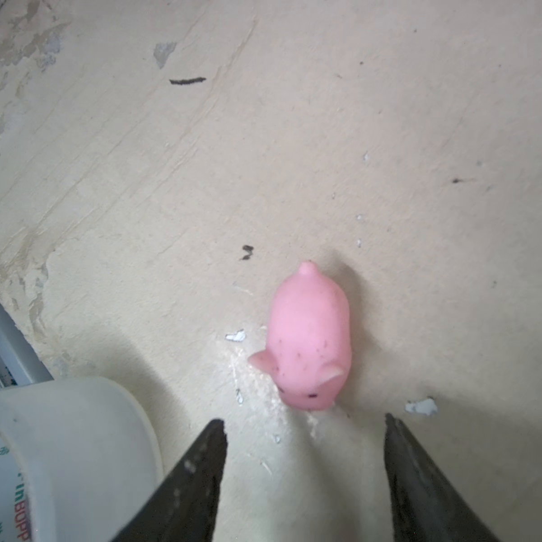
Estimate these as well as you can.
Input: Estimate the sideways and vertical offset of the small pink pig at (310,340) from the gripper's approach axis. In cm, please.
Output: 0.3 centimetres right, then 2.1 centimetres up.
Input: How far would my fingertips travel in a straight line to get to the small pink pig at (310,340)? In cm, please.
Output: About 2.9 centimetres.
